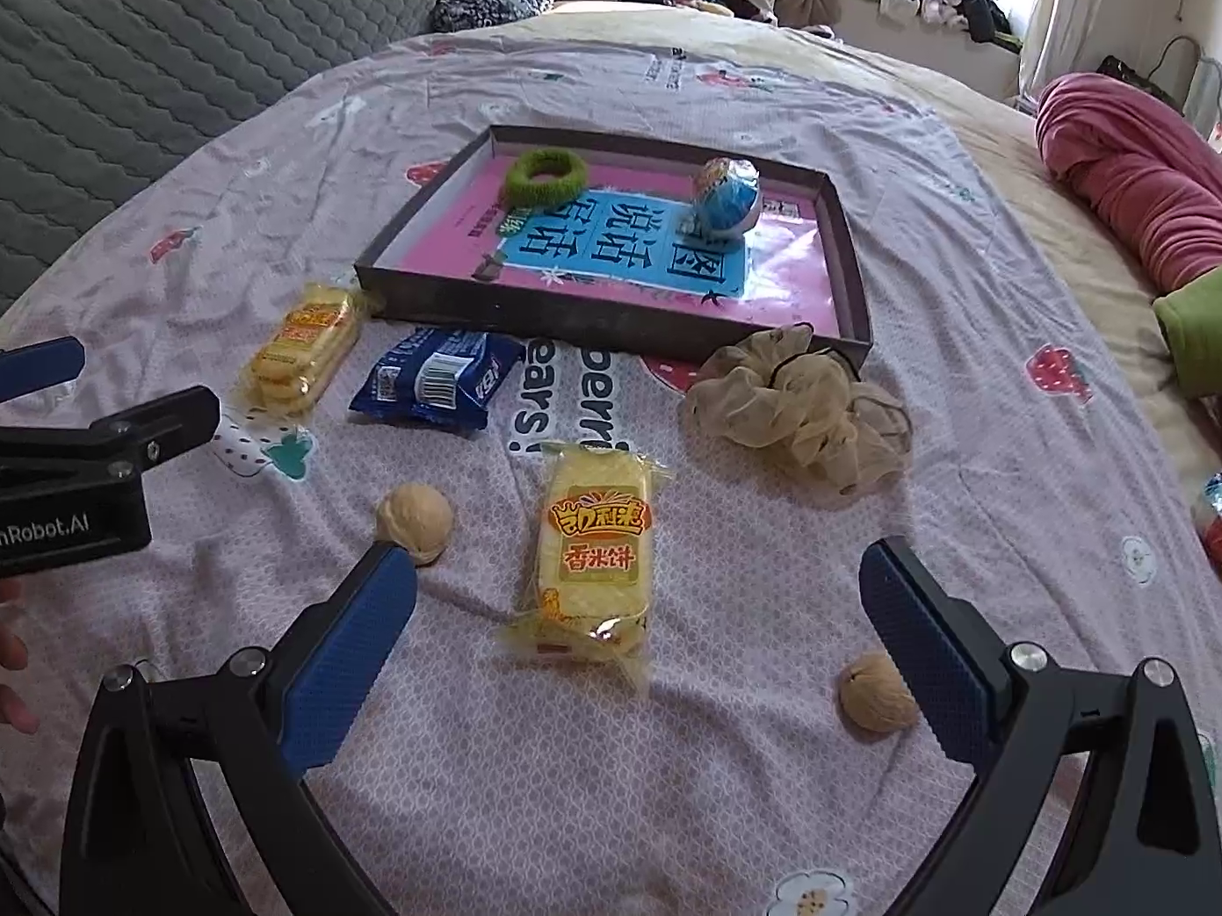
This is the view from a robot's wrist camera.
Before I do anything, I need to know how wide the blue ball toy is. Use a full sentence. The real-world width of the blue ball toy is close to 46 mm.
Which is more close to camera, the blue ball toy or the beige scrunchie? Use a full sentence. Out of the blue ball toy and the beige scrunchie, closest to the camera is the beige scrunchie.
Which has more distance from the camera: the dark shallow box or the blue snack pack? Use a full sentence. Comparing how far the blue snack pack and the dark shallow box are from the camera, the farther is the dark shallow box.
